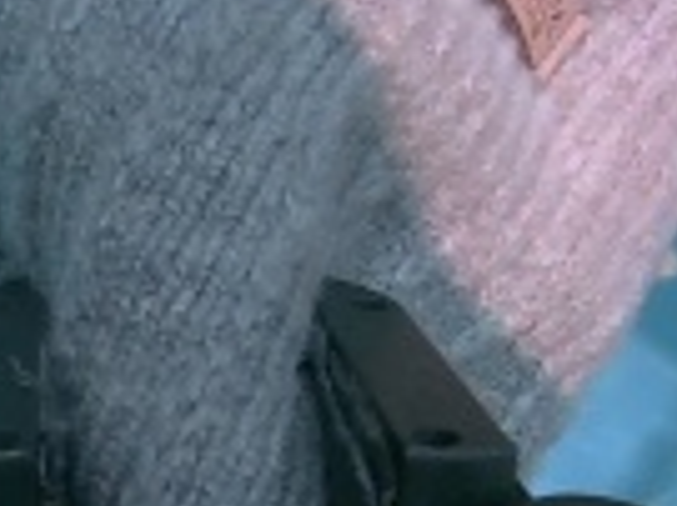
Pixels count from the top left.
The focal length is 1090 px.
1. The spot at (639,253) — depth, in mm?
about 122 mm
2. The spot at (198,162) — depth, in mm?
about 97 mm
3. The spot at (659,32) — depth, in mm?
about 128 mm
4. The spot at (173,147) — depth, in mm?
about 97 mm
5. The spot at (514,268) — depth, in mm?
about 114 mm
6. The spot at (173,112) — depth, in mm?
about 98 mm
